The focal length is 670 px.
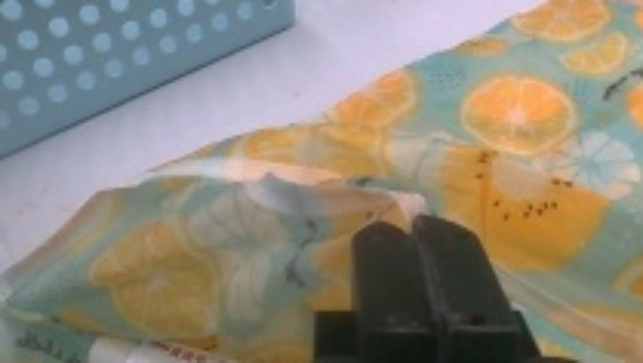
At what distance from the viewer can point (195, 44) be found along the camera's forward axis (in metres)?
0.359

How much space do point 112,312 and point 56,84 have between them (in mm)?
157

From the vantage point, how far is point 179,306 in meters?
0.206

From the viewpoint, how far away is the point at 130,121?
0.348 meters

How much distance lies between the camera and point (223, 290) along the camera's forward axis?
197 millimetres

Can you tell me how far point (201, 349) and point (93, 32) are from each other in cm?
17.8

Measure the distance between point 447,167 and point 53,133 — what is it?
24.0cm

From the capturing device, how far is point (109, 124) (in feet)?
1.146

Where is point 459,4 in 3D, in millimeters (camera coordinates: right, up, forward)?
(78, 98, 380)

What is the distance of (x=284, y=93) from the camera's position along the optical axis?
0.346m

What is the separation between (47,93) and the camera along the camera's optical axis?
13.08 inches

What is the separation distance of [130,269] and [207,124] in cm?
14.6

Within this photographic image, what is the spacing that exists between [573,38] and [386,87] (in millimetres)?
95

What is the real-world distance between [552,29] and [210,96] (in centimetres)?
17.5

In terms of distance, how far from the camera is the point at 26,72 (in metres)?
0.320

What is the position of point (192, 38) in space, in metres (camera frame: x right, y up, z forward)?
(-0.066, 0.073, 0.356)

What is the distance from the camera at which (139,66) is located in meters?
0.349

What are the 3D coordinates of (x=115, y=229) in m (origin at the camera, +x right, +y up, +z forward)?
(-0.061, -0.015, 0.201)
